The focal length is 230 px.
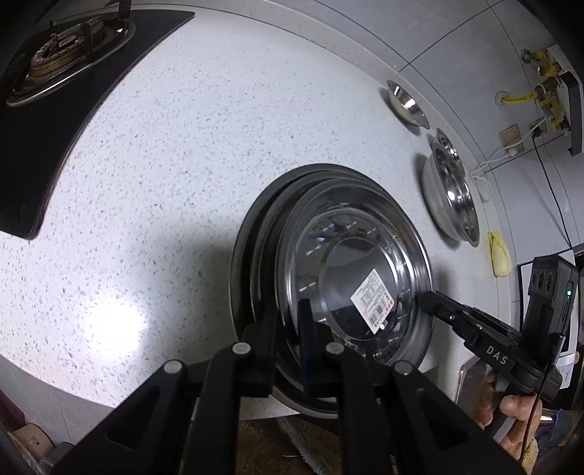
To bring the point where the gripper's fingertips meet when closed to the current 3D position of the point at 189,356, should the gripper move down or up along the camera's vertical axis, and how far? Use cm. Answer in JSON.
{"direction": "down", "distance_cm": 3.3}

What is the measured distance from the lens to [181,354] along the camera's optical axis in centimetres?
11.3

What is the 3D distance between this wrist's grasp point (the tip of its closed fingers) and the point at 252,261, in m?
0.036

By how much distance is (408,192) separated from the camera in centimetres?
27.6

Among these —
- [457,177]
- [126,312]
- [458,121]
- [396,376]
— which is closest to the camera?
[396,376]

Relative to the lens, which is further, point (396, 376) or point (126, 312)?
point (126, 312)

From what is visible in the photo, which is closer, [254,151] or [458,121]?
[254,151]

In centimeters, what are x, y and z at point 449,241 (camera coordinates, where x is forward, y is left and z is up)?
(31.2, -27.2, 0.6)

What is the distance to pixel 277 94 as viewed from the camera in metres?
0.207

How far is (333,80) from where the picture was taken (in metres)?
0.275

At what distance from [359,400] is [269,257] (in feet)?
0.269

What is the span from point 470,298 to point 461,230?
0.584 feet

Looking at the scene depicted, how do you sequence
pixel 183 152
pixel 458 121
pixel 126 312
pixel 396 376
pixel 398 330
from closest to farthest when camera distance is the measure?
pixel 396 376 < pixel 126 312 < pixel 183 152 < pixel 398 330 < pixel 458 121

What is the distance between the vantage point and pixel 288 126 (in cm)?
19.8

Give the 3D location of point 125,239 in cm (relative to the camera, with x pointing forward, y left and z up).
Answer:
(11.2, 10.2, 0.4)

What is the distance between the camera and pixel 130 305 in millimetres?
105

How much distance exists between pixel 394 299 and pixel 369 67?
0.467 meters

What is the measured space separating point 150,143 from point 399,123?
1.338ft

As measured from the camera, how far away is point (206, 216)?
142 millimetres

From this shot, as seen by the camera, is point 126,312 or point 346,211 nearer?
point 126,312

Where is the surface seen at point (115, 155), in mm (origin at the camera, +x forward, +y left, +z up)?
(116, 126, 65)

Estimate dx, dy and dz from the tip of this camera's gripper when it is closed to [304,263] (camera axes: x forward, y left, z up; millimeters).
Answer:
(12, -9, 23)

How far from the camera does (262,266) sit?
0.115 metres

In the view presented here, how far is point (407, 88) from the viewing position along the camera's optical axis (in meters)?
0.378

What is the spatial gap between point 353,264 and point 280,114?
0.160 metres

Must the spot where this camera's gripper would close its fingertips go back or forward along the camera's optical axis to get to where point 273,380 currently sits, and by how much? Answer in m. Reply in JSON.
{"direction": "back", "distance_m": 0.066}

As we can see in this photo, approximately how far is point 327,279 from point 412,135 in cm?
38.4
